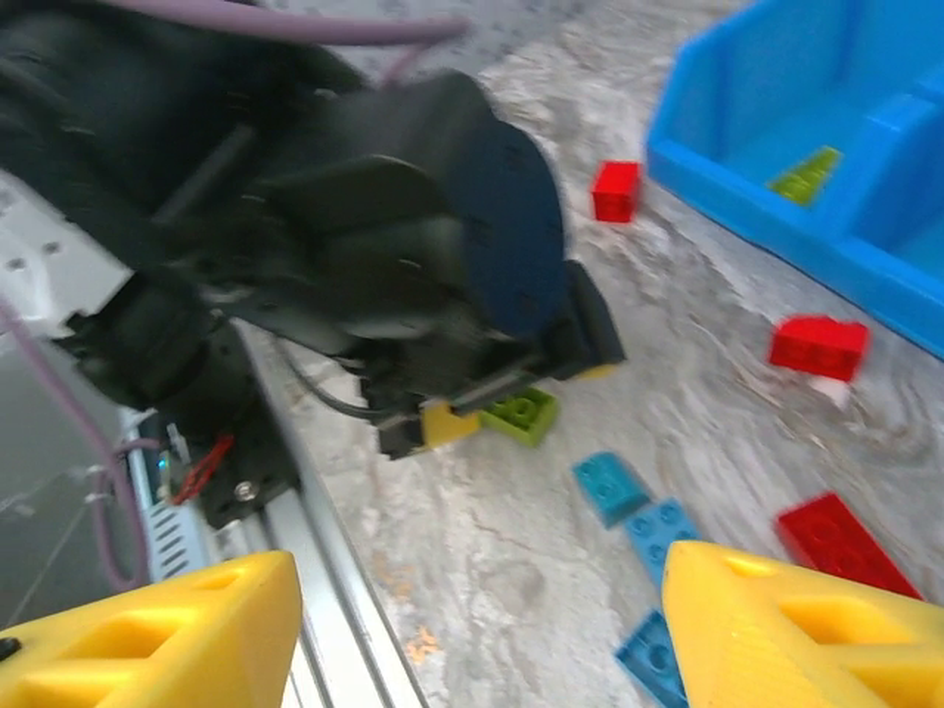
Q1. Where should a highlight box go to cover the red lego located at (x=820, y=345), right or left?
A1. Right.

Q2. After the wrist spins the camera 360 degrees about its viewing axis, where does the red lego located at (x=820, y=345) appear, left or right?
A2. Right.

